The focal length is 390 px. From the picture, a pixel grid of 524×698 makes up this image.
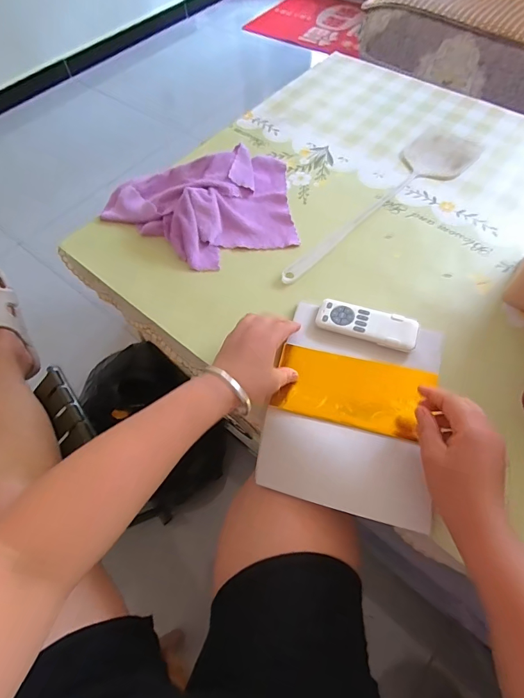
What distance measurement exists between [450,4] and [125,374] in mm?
1415

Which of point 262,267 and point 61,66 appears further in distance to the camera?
point 61,66

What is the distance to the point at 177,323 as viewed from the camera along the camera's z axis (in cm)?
53.4

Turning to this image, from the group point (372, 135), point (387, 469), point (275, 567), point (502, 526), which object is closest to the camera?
point (502, 526)

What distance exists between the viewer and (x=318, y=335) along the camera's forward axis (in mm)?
498

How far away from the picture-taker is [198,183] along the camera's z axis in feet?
1.972

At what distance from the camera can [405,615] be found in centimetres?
79.7

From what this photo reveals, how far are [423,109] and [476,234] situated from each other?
1.090ft

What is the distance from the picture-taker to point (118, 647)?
1.467 ft

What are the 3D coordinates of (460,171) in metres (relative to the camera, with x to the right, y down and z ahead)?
(0.341, -0.305, 0.666)

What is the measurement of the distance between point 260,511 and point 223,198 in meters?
0.461

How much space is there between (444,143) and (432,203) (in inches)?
6.36

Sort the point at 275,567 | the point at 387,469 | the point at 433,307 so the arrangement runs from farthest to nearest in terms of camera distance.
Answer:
the point at 433,307 → the point at 275,567 → the point at 387,469

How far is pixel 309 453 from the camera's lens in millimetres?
433

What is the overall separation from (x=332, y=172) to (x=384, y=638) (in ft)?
2.988

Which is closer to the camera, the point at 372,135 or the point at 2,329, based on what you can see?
the point at 372,135

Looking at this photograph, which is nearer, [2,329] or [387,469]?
[387,469]

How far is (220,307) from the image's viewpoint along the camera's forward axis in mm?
538

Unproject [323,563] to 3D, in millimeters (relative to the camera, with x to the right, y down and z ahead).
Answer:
(74, 255, 462)

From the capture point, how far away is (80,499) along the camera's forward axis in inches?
12.24

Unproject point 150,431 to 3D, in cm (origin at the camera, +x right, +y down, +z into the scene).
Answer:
(-10.4, 7.7, 36.3)

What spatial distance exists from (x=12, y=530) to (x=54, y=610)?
7.4cm

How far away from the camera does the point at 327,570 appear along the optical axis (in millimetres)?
458
